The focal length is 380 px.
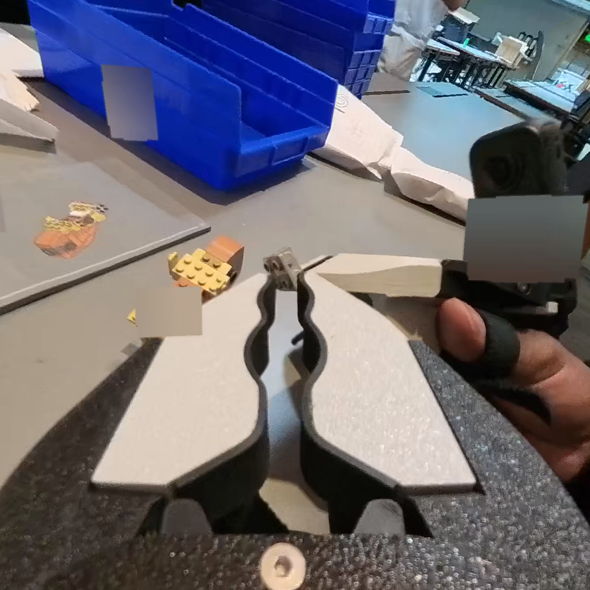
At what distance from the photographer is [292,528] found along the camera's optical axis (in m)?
0.182

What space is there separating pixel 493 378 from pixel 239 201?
1.008ft

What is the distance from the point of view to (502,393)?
155 millimetres

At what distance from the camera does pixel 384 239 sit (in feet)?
1.464

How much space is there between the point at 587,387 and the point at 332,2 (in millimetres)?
654

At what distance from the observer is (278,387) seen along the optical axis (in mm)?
241

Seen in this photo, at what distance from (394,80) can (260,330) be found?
5.900 ft

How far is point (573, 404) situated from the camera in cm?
17.6

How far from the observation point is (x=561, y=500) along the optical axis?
0.060 meters

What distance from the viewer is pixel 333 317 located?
10.3 centimetres

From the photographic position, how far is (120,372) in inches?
3.28

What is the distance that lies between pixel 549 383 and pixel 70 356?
24.4 centimetres

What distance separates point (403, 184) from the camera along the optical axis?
0.545 m

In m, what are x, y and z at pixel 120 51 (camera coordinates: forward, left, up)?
(0.367, 0.165, 0.229)

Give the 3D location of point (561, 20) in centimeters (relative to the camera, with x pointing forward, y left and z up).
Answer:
(510.4, -342.0, 350.9)

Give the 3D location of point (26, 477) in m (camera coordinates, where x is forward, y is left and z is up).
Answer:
(0.061, 0.045, -0.031)

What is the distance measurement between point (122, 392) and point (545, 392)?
18.1cm
